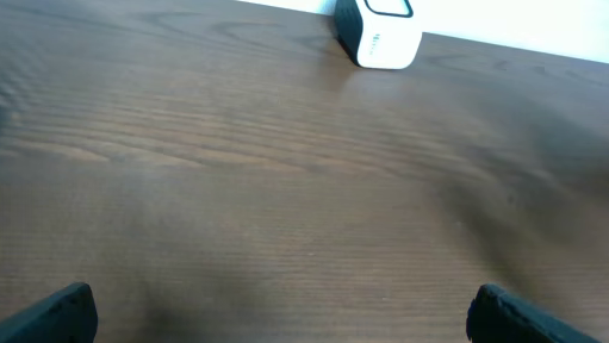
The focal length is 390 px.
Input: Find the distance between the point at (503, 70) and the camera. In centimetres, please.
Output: The point at (503, 70) sits about 62.4 cm away.
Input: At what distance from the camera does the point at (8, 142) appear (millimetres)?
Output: 279 mm, roughly.
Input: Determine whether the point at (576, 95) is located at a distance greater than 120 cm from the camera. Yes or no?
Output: No
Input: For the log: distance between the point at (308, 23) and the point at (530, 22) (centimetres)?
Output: About 40.9 cm apart.
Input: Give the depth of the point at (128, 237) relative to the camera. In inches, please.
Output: Close to 9.9 in.
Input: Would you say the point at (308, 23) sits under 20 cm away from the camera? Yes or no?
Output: No
